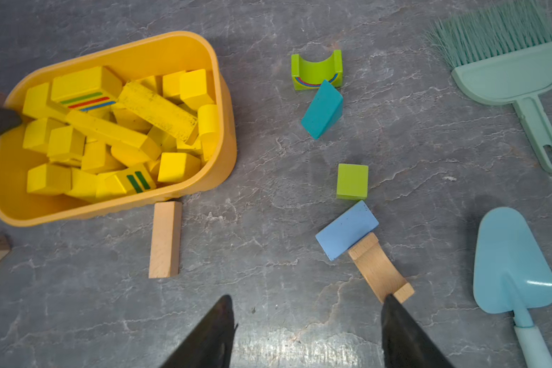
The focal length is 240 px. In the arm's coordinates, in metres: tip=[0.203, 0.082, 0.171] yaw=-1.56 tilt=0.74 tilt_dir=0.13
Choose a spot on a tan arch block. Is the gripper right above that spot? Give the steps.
Tan arch block: at (381, 270)
Spot straight below the gripper: (322, 271)
Gap right in the image ≈ 0.057 m
Gap up in the image ≈ 0.002 m
Image right, in the arm's axes = (cos(yaw), sin(yaw)) = (cos(-1.56), sin(-1.56)) = (0.011, -1.000)
Image up, in the arm's axes = (-sin(yaw), cos(yaw)) = (1.000, 0.011)
Move = gap right × image right + gap up × image up = 0.057 × (0.011, -1.000) + 0.002 × (1.000, 0.011) = (0.003, -0.057) m
Goal = tip + move = (0.203, 0.082) + (0.003, -0.057) = (0.206, 0.025) m
Distance to move = √(0.003² + (-0.057)²) = 0.057 m
Lined up (within 0.02 m)? 0.057 ≥ 0.02, so no
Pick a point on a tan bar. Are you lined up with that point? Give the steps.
Tan bar: at (164, 238)
Spot straight below the gripper: (322, 271)
Gap right in the image ≈ -0.172 m
Gap up in the image ≈ 0.030 m
Image right, in the arm's axes = (cos(yaw), sin(yaw)) = (cos(-1.56), sin(-1.56)) = (0.011, -1.000)
Image up, in the arm's axes = (-sin(yaw), cos(yaw)) = (1.000, 0.011)
Move = gap right × image right + gap up × image up = -0.172 × (0.011, -1.000) + 0.030 × (1.000, 0.011) = (0.028, 0.172) m
Goal = tip + move = (0.203, 0.082) + (0.028, 0.172) = (0.231, 0.254) m
Distance to move = √(0.028² + 0.172²) = 0.174 m
Lined up (within 0.02 m)? 0.174 ≥ 0.02, so no
